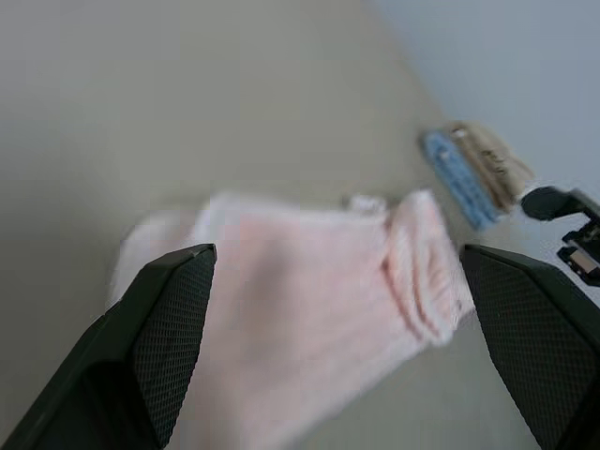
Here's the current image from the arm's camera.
In the displayed image, does the cloth at pixel <442, 154> lie down or up relative to the fluffy pink towel at pixel <325, 299>?
up

Does the cloth at pixel <442, 154> come in wider than 9 centimeters? Reply YES or NO.
NO

To put the cloth at pixel <442, 154> where the fluffy pink towel at pixel <325, 299> is, should it go right or left in the photo?
left

Destination is the fluffy pink towel at pixel <325, 299>. Moving the cloth at pixel <442, 154> there: closer to the camera or farther from the camera?
closer

